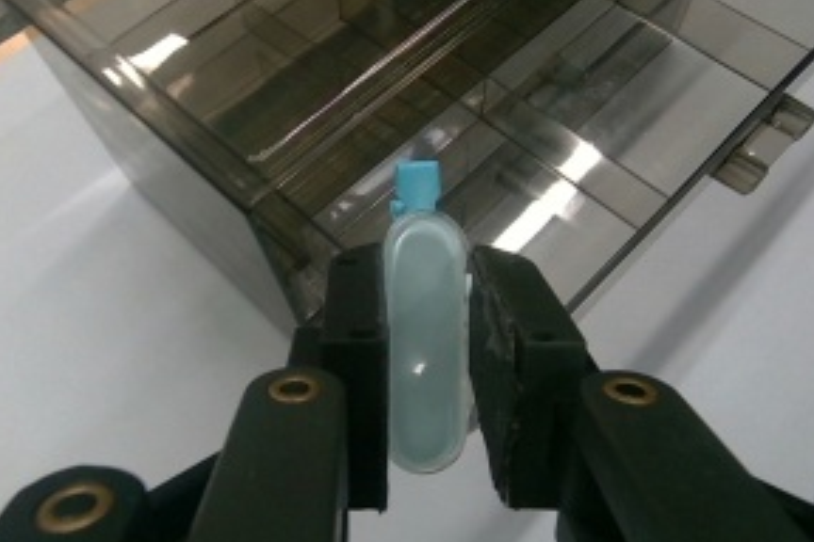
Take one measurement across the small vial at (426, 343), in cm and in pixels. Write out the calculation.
Real size: about 5.2 cm
Edge pixels: (426, 159), (426, 472)
Size in the image = 472 - 159 = 313 px
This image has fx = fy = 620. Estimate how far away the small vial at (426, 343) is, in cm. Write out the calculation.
Distance from the camera = focal length * real size / size in the image = 620 * 5.2 / 313 = 10.3 cm
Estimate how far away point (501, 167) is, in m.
0.245
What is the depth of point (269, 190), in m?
0.147
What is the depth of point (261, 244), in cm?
15.7
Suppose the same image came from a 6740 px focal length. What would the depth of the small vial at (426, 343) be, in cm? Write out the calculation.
Distance from the camera = focal length * real size / size in the image = 6740 * 5.2 / 313 = 112.0 cm
